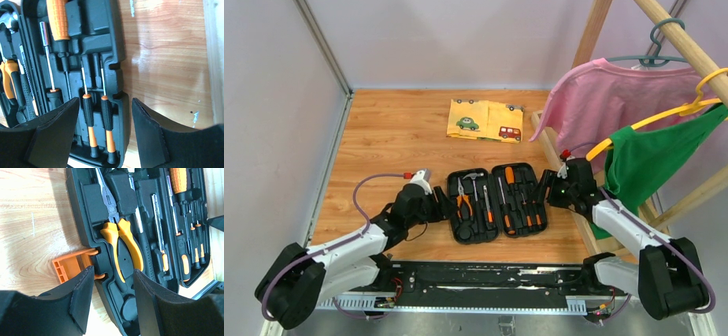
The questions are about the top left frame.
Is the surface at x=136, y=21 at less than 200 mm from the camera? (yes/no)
yes
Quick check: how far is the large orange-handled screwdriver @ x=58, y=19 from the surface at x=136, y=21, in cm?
My estimate is 9.6 cm.
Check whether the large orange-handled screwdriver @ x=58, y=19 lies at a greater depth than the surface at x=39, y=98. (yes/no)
no
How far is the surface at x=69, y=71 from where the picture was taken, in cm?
19.2 cm.
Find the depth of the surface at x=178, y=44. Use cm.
Roughly 14.0 cm from the viewpoint.
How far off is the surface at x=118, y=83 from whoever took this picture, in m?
Looks like 0.153 m.
